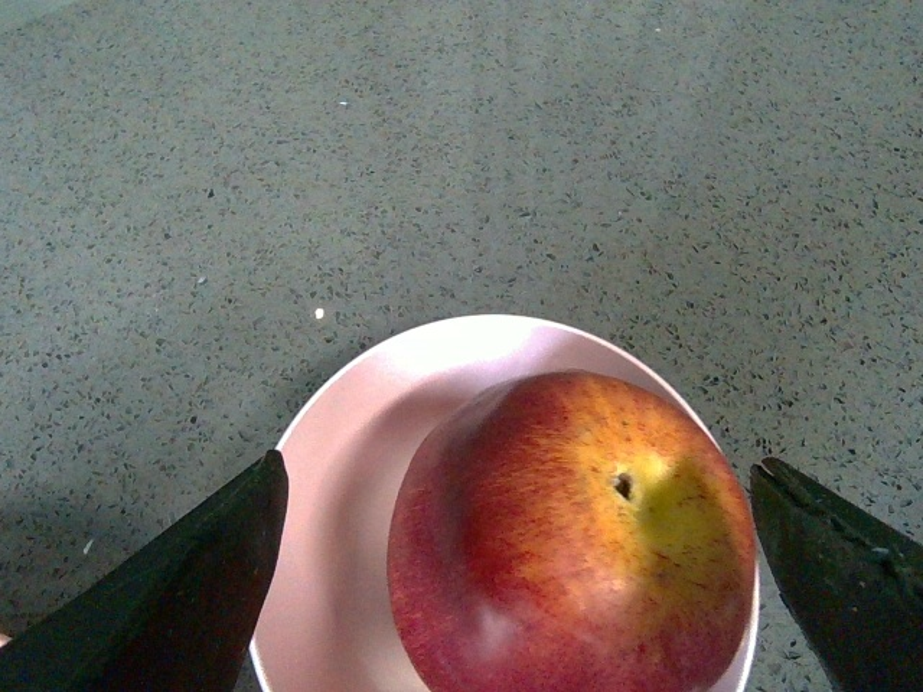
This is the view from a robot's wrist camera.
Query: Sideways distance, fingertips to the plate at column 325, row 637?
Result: From here, 1.7 in left.
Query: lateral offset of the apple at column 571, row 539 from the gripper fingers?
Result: 0.4 in right or so.
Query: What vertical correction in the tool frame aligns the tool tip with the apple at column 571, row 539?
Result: Moving 0.1 in down aligns it.
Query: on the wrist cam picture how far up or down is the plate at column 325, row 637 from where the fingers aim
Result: It's 2.6 in down.
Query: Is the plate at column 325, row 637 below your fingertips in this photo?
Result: Yes.
